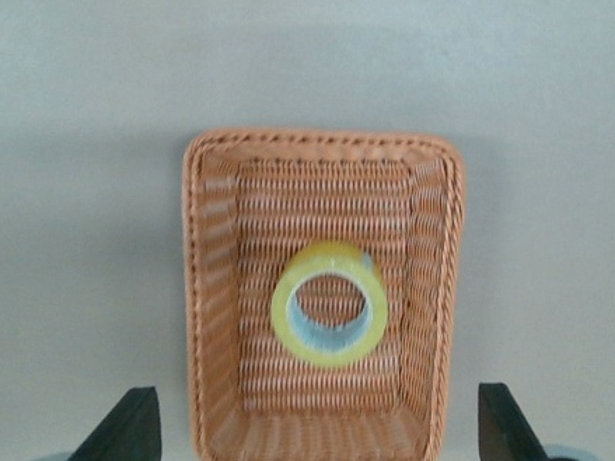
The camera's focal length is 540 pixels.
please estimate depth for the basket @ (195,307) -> Approx. 50.4 cm.
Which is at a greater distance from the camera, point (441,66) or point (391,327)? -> Point (391,327).
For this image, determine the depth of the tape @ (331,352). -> Approx. 52.6 cm.
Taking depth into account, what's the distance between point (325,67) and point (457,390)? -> Approx. 35.6 cm.
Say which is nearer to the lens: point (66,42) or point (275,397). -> Point (66,42).
